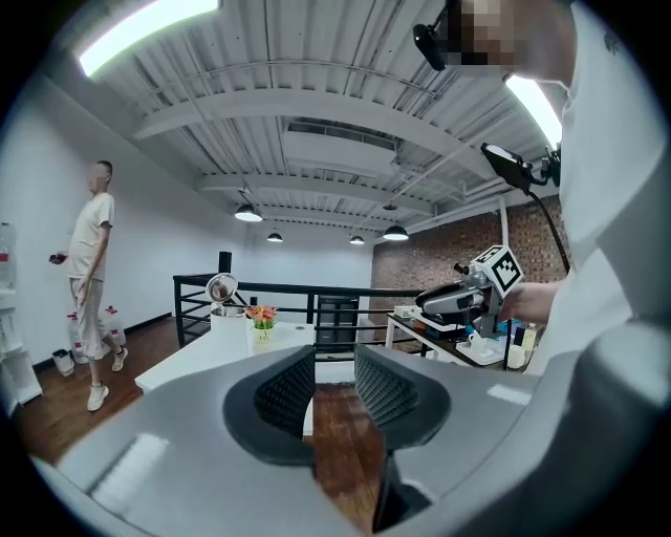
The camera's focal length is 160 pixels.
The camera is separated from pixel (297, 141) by 1.596 m.
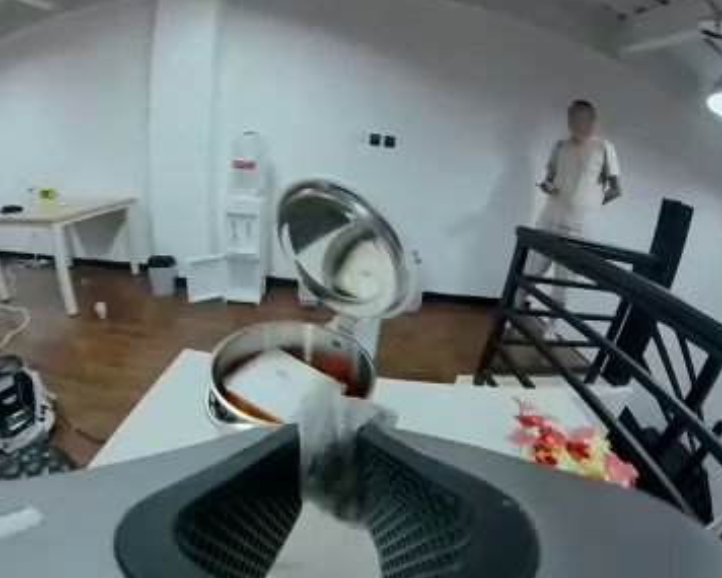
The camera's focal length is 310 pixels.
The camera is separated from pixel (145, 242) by 2.549 m.
